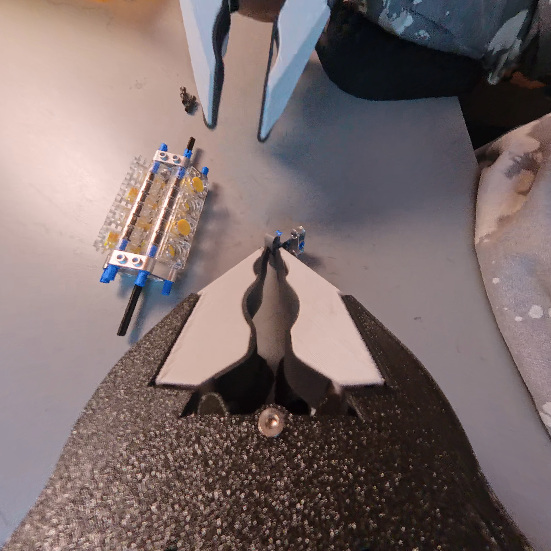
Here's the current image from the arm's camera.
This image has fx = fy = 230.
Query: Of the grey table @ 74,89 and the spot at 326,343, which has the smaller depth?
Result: the spot at 326,343
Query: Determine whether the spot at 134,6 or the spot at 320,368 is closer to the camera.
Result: the spot at 320,368
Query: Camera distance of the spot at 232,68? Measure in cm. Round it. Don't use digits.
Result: twenty-two centimetres
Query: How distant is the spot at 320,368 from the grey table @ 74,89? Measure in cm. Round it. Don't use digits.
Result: twenty-eight centimetres
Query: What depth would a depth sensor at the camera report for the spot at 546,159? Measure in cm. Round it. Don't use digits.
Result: eighteen centimetres
